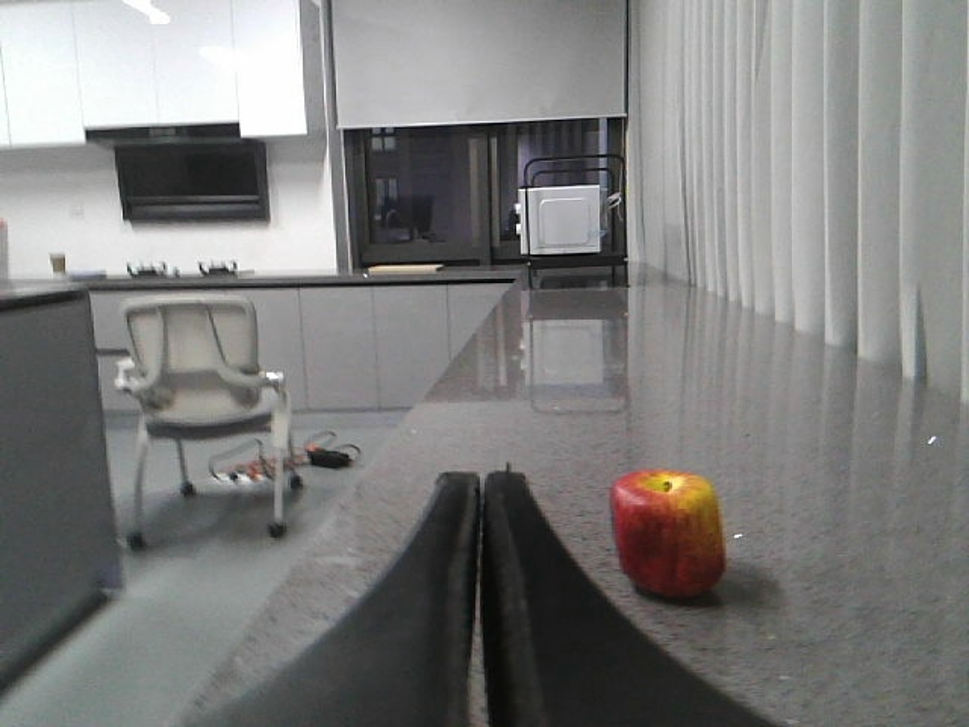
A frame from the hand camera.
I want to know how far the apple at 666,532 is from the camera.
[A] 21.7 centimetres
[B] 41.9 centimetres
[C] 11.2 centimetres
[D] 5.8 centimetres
B
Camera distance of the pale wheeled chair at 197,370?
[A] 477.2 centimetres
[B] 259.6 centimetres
B
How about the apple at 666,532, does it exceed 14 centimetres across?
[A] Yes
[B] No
B
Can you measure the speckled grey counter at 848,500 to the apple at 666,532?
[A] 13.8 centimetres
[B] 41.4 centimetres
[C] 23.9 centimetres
C
